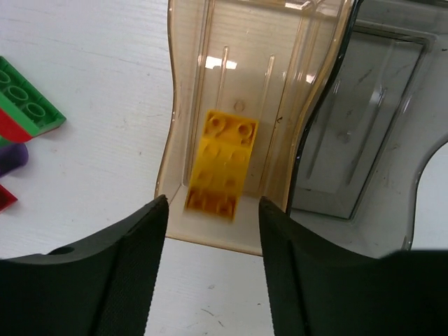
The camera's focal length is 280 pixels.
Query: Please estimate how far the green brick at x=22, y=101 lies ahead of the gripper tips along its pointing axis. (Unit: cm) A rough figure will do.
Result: 9 cm.
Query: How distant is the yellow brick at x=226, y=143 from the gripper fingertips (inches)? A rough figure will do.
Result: 2 in.
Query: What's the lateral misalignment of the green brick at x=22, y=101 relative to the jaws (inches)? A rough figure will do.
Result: Left 6 in.
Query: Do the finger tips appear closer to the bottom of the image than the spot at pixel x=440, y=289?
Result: No.
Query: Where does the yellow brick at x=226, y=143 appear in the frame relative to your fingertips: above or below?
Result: Above.
